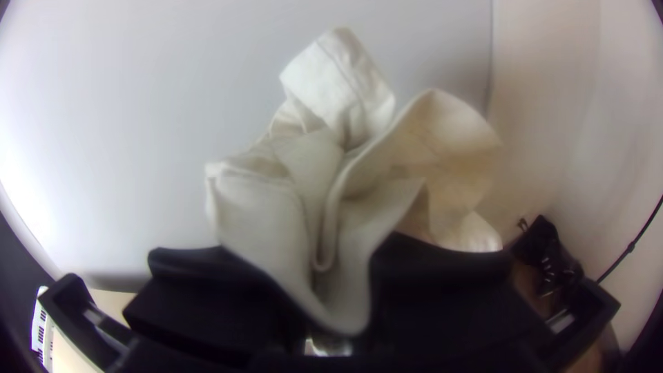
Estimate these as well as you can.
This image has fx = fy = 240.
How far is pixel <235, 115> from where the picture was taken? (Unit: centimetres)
35.4
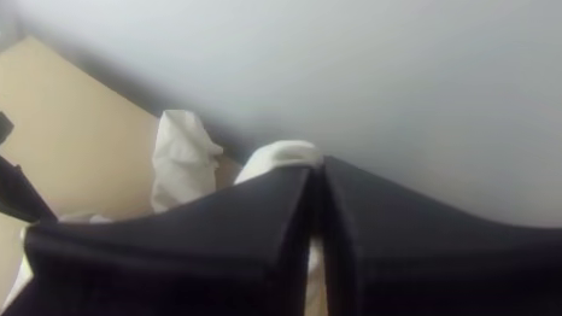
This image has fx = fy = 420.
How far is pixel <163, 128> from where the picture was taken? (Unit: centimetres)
61.5
